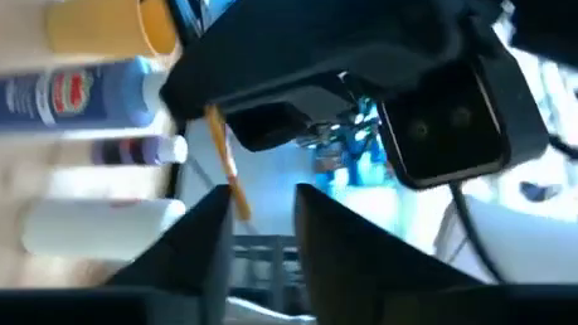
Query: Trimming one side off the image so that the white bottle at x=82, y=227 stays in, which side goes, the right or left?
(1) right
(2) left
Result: 1
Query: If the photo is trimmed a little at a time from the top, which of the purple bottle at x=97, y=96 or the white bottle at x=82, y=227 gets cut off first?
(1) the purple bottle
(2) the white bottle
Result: 1
